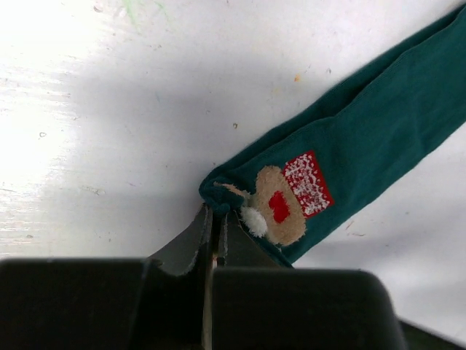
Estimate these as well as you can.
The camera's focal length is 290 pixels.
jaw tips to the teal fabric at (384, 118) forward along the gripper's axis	6.3 centimetres
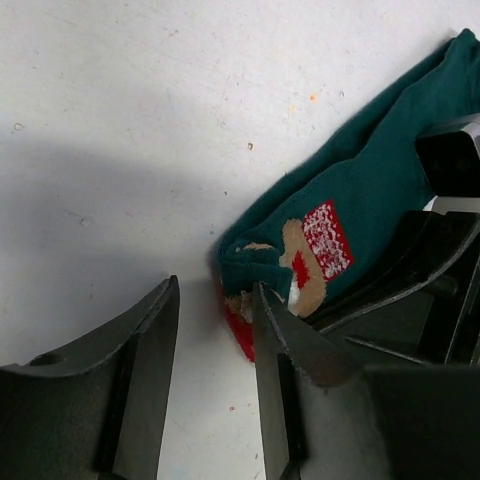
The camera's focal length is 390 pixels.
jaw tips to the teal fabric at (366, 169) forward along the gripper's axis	8.0 centimetres
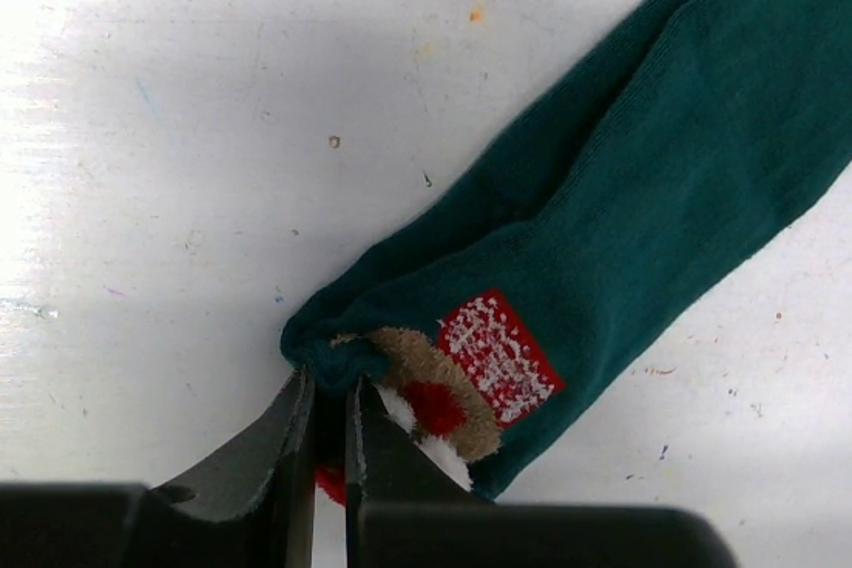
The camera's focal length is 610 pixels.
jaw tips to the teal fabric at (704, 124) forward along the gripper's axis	6.0 centimetres
